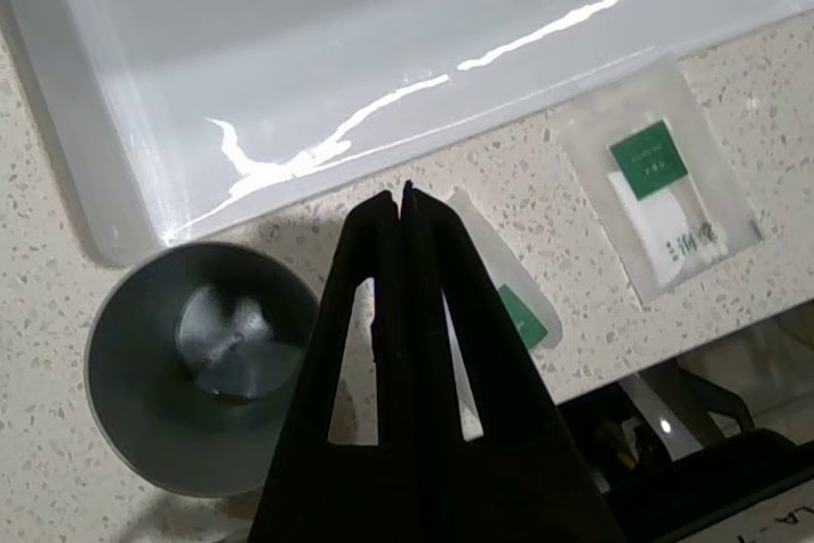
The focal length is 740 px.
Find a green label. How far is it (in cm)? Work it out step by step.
Location: (648, 158)
Opposite edges: (635, 133), (663, 187)
Apparent size = √((663 − 635)² + (187 − 133)²) = 61 px
Actual size ≈ 2.8 cm
Distance from the camera = focal length × actual size ÷ apparent size = 740 × 2.8 ÷ 61 = 34.0 cm
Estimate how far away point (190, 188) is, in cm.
47.4
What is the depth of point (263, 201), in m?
0.481
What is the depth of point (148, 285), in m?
0.240
